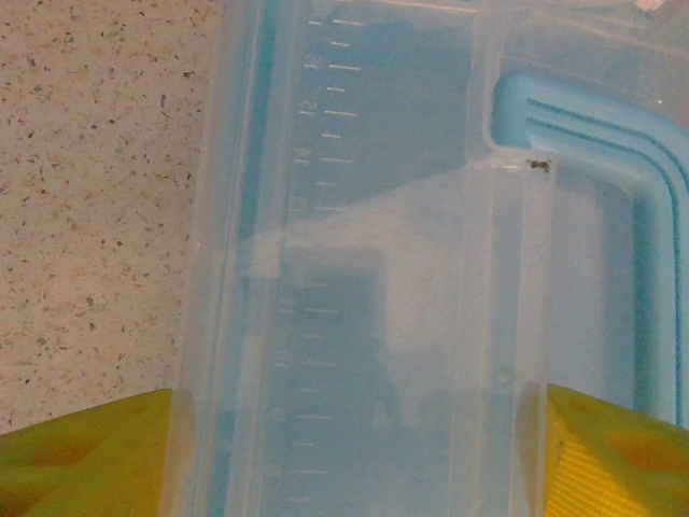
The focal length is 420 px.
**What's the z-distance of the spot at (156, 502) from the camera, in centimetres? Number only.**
8.6

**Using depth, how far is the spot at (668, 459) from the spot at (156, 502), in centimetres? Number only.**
9.6

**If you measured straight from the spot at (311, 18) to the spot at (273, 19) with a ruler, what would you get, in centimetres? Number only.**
1.9

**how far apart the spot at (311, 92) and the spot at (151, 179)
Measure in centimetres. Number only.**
8.9

